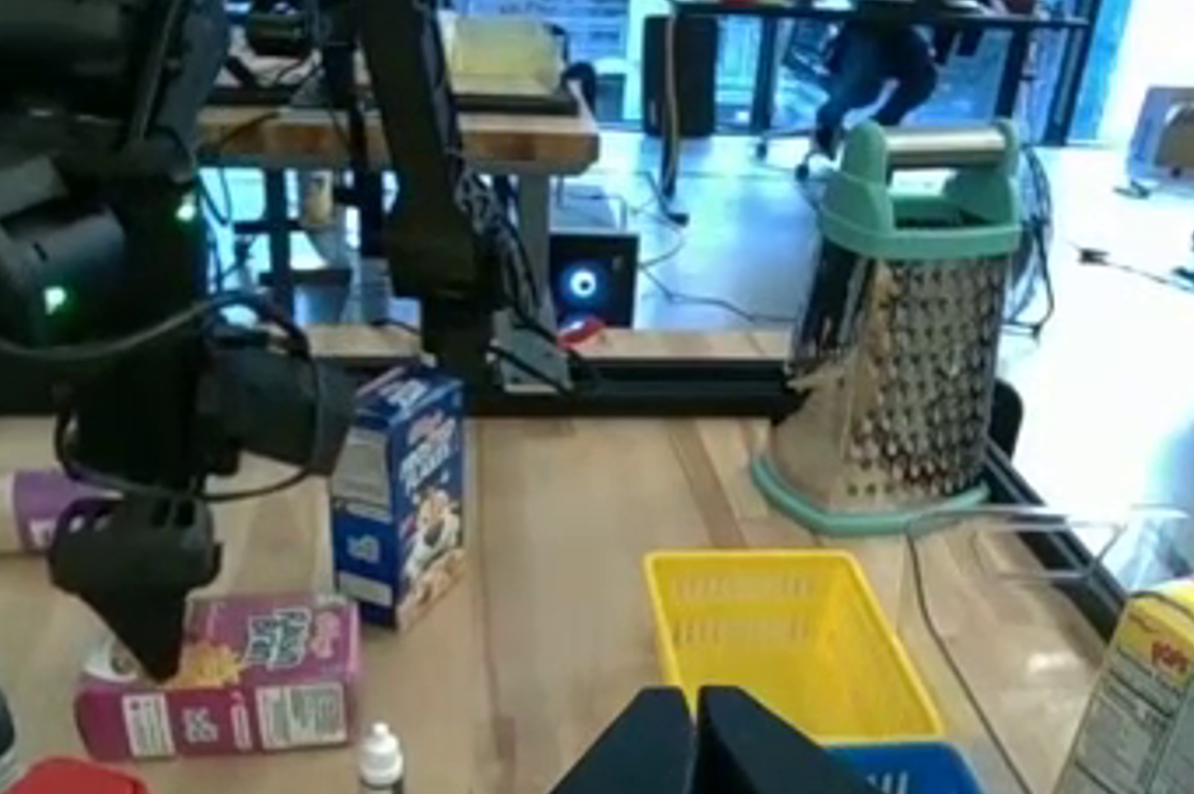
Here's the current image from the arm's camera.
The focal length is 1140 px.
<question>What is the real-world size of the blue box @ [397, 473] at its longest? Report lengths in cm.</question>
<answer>13.8 cm</answer>
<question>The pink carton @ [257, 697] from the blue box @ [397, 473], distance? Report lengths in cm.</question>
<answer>13.2 cm</answer>
